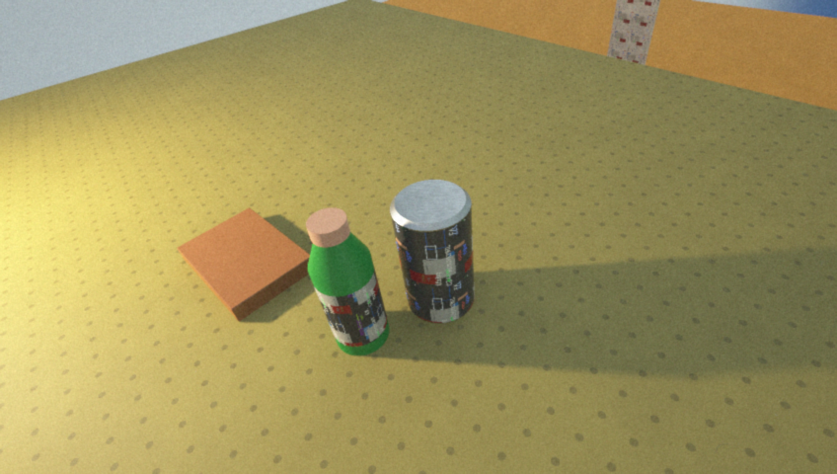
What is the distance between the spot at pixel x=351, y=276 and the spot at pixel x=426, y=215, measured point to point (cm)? 7
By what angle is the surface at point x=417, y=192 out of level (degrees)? 0
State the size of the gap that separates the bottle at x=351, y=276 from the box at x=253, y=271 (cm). 8
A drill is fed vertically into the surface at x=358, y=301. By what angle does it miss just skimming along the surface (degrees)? 0
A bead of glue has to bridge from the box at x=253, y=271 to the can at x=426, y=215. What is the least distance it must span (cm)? 11
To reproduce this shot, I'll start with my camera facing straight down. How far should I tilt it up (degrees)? 49
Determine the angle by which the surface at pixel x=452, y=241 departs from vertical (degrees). 0
